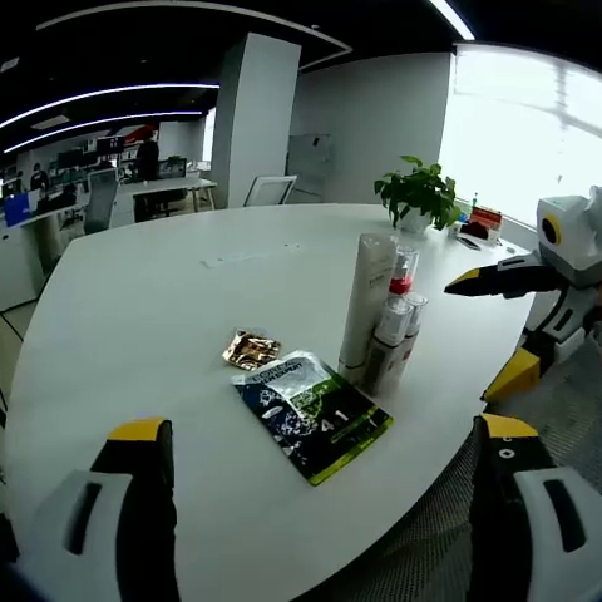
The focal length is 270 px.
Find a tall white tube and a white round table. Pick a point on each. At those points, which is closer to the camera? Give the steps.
Tall white tube: pixel (366, 301), depth ≈ 25.3 cm
White round table: pixel (154, 312), depth ≈ 38.5 cm
Depths: 25.3 < 38.5
Closer to the camera: tall white tube
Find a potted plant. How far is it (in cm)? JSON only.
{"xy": [420, 195], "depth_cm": 96.1}
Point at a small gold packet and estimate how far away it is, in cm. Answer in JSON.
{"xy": [251, 349], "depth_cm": 34.6}
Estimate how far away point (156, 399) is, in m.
0.247
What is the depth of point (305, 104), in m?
3.100
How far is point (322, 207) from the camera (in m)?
1.345
